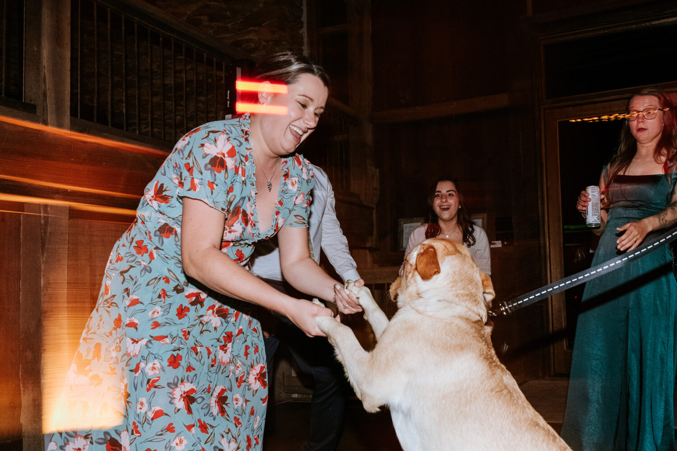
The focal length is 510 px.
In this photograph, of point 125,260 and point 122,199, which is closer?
point 125,260

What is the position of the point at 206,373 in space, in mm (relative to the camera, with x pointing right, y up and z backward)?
(-465, -520, -1812)

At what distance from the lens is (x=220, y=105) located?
6.44m

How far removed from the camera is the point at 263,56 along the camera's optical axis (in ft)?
21.3

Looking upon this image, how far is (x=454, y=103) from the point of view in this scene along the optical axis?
258 inches

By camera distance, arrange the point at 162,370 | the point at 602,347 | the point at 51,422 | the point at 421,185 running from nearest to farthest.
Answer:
the point at 162,370
the point at 51,422
the point at 602,347
the point at 421,185

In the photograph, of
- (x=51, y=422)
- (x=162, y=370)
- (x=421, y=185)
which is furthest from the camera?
(x=421, y=185)

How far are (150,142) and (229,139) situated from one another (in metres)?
2.75

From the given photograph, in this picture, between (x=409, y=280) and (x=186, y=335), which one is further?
(x=409, y=280)

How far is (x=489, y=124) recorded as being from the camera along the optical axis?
644cm

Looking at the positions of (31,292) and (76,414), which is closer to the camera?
(76,414)

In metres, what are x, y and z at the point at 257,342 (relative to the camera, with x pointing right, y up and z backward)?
(-0.33, -0.48, -2.10)

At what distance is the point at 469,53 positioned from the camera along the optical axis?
6.53 metres

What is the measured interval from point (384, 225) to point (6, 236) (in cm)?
460

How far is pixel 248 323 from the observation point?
2066mm

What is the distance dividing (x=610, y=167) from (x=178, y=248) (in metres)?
3.10

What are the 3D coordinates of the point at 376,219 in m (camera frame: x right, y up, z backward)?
(0.51, 0.08, -6.98)

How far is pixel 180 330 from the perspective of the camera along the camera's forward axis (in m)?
1.78

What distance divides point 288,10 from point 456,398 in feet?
19.6

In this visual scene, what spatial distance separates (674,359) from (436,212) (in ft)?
7.85

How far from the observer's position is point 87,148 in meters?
3.65

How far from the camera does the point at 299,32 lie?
7000mm

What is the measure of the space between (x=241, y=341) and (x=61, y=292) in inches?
84.8
